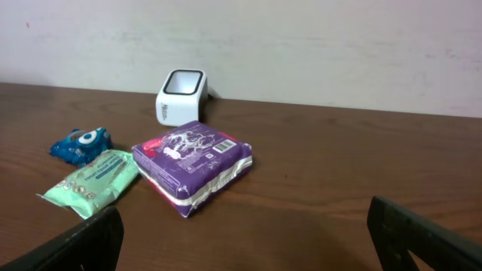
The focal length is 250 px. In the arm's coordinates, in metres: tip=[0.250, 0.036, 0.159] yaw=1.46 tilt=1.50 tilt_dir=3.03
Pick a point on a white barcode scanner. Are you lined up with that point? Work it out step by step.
White barcode scanner: pixel (181, 98)
Going straight down, the gripper lands: below the picture
Offset right in the picture ≈ -0.110 m
Offset up in the picture ≈ 0.377 m
Picture right, in the arm's axes = (cos(yaw), sin(yaw)) = (cos(1.46), sin(1.46)) = (0.111, 0.994)
Picture up, in the arm's axes = (-sin(yaw), cos(yaw)) = (-0.994, 0.111)
Move = offset right × picture right + offset up × picture up = -0.110 × (0.111, 0.994) + 0.377 × (-0.994, 0.111) = (-0.387, -0.067) m
Goal = tip + move = (0.250, 0.036) + (-0.387, -0.067) = (-0.137, -0.031) m
Distance to move = √((-0.387)² + (-0.067)²) = 0.393 m
Lined up (within 0.02 m)? 0.393 ≥ 0.02, so no
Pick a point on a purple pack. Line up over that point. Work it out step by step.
Purple pack: pixel (193, 160)
Going straight down, the gripper lands: below the picture
Offset right in the picture ≈ -0.057 m
Offset up in the picture ≈ 0.189 m
Picture right, in the arm's axes = (cos(yaw), sin(yaw)) = (cos(1.46), sin(1.46)) = (0.111, 0.994)
Picture up, in the arm's axes = (-sin(yaw), cos(yaw)) = (-0.994, 0.111)
Move = offset right × picture right + offset up × picture up = -0.057 × (0.111, 0.994) + 0.189 × (-0.994, 0.111) = (-0.194, -0.036) m
Goal = tip + move = (0.250, 0.036) + (-0.194, -0.036) = (0.056, 0.000) m
Distance to move = √((-0.194)² + (-0.036)²) = 0.197 m
Lined up before the move (within 0.02 m)? 0.197 ≥ 0.02, so no
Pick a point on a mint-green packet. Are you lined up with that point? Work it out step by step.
Mint-green packet: pixel (93, 187)
Going straight down, the gripper lands: below the picture
Offset right in the picture ≈ -0.185 m
Offset up in the picture ≈ 0.172 m
Picture right, in the arm's axes = (cos(yaw), sin(yaw)) = (cos(1.46), sin(1.46)) = (0.111, 0.994)
Picture up, in the arm's axes = (-sin(yaw), cos(yaw)) = (-0.994, 0.111)
Move = offset right × picture right + offset up × picture up = -0.185 × (0.111, 0.994) + 0.172 × (-0.994, 0.111) = (-0.192, -0.165) m
Goal = tip + move = (0.250, 0.036) + (-0.192, -0.165) = (0.058, -0.129) m
Distance to move = √((-0.192)² + (-0.165)²) = 0.253 m
Lined up (within 0.02 m)? 0.253 ≥ 0.02, so no
